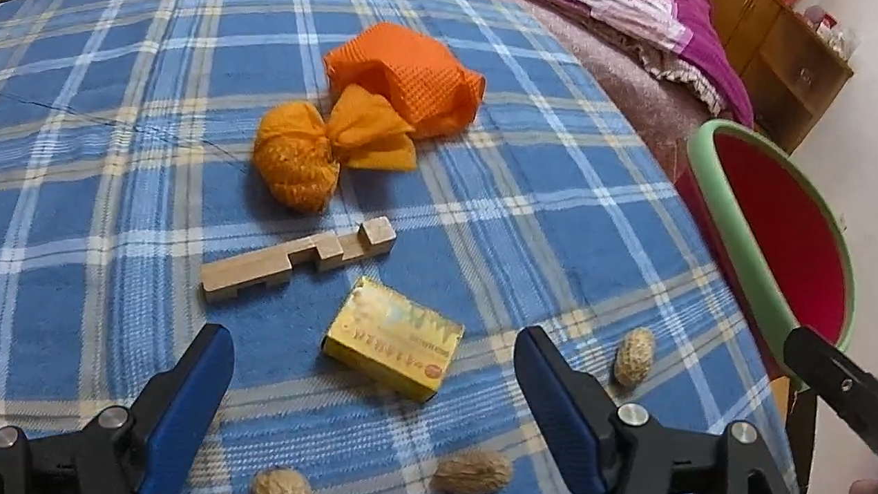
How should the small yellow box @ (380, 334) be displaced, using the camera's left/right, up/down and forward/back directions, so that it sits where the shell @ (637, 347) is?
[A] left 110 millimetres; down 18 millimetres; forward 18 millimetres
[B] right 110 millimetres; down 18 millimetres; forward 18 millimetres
B
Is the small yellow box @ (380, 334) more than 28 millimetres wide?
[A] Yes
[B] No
A
